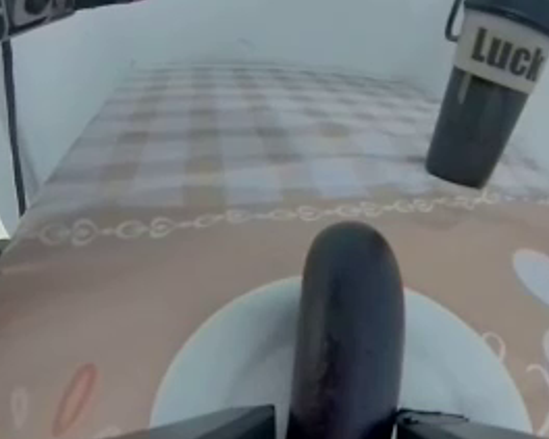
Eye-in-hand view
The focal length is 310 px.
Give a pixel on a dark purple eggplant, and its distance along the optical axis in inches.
(344, 375), 3.4 in
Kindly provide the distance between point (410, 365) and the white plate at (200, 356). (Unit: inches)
3.8 in
